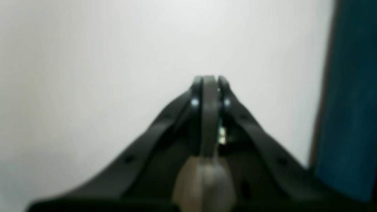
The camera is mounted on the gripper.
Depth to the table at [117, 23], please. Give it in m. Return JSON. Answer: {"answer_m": 0.114}
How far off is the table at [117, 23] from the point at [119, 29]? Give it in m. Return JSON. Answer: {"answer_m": 0.004}
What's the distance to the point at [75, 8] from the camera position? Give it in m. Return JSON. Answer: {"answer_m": 0.113}
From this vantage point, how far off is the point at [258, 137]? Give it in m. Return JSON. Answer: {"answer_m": 0.073}
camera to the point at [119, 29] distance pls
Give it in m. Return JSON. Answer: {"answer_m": 0.115}
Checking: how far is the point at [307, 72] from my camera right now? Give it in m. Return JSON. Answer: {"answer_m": 0.118}
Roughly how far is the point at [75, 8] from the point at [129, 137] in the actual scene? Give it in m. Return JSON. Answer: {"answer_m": 0.082}
